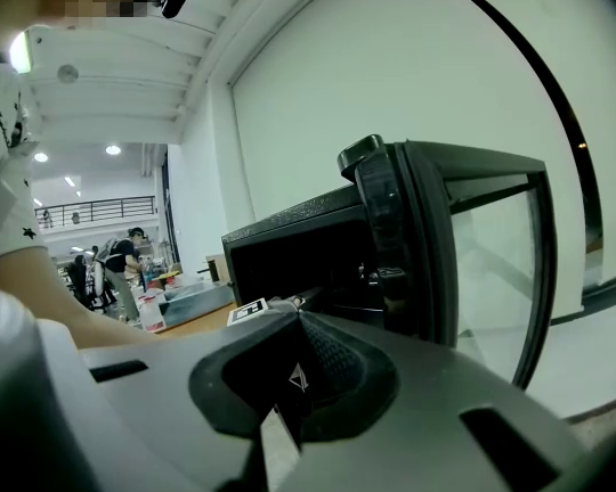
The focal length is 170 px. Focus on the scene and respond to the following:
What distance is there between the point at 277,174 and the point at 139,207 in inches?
267.11

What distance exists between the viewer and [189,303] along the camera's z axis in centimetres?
87.8

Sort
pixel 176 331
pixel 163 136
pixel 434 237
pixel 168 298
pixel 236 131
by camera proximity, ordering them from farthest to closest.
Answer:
pixel 163 136 → pixel 236 131 → pixel 168 298 → pixel 176 331 → pixel 434 237

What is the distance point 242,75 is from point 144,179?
6584mm

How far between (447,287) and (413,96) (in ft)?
2.578

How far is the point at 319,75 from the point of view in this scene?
2.184 feet

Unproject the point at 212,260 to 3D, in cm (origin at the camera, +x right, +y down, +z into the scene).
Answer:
(-76.8, 12.6, 128.2)

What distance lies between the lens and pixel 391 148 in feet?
0.229

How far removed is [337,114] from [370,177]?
2.758 ft

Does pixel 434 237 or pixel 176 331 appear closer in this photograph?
pixel 434 237

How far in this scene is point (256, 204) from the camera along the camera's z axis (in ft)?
4.007

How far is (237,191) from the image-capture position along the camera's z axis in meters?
1.198

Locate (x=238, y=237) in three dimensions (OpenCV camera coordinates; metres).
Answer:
(-0.132, -0.015, 0.315)

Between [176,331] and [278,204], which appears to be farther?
[278,204]

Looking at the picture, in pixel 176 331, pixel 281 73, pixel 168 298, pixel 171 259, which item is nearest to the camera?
pixel 176 331

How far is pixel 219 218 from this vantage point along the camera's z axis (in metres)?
1.186

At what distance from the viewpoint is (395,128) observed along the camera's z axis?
0.553m

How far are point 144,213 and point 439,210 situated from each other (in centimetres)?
747.1

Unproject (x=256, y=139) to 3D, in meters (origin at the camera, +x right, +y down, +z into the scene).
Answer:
(-0.374, -0.777, 1.086)

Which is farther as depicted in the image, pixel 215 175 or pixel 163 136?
pixel 163 136

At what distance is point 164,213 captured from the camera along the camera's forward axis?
4.657m

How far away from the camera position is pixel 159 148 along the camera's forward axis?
3.847m

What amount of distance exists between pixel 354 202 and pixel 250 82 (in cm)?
162.7
